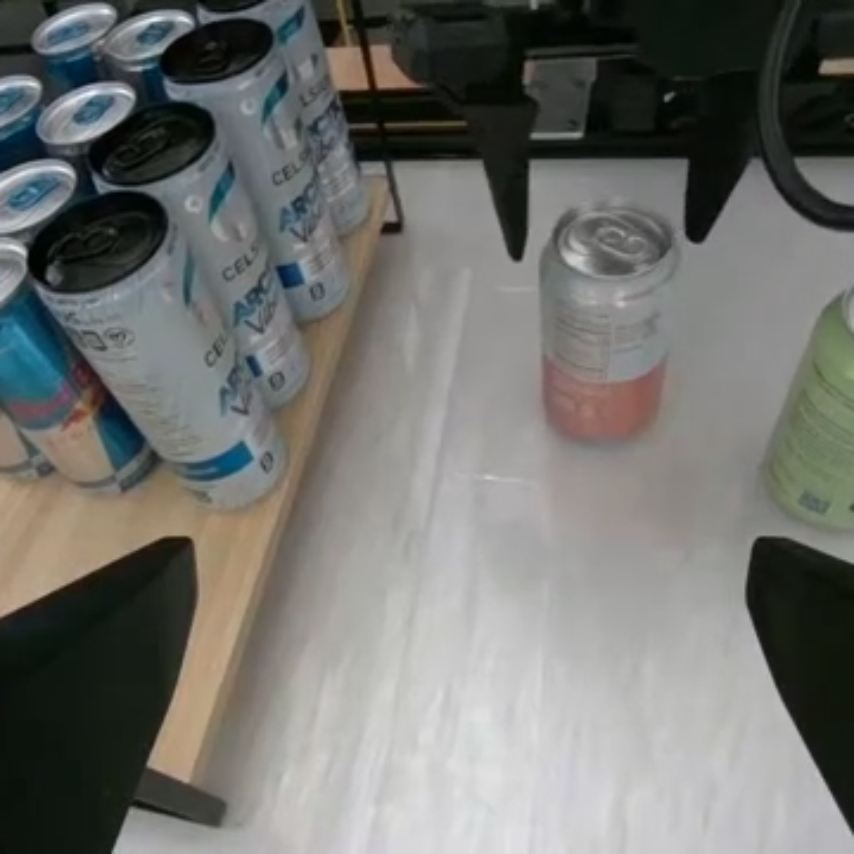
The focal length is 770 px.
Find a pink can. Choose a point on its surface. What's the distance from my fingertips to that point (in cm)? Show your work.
Where the fingertips would meet: pixel (465, 569), depth ≈ 11.0 cm
Pink can: pixel (608, 323), depth ≈ 34.6 cm
Forward = object depth - fingertip depth = 34.6 - 11.0 = 23.6 cm
Right of the fingertips ≈ 8.7 cm
Down from the fingertips ≈ -6.9 cm
Distance = √(forward² + right² + down²) = √(23.6² + 8.7² + (-6.9)²) = 26.1 cm
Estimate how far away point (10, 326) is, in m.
0.307
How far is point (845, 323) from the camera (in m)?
0.298
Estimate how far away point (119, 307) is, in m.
0.268
